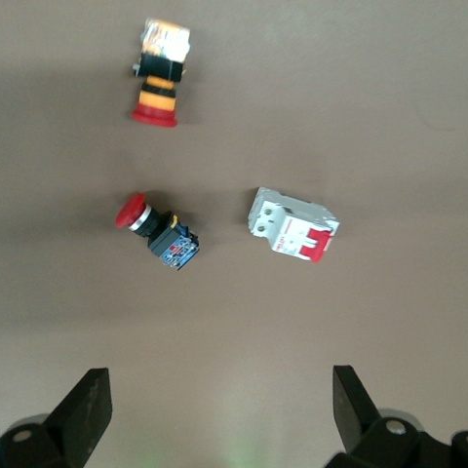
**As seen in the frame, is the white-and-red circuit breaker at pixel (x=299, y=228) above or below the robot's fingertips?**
Above.

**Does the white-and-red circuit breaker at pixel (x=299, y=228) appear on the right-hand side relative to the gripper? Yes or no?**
yes

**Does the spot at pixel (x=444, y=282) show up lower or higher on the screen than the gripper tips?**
Higher.

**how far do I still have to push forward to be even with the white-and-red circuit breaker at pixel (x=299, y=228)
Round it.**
17 centimeters forward.

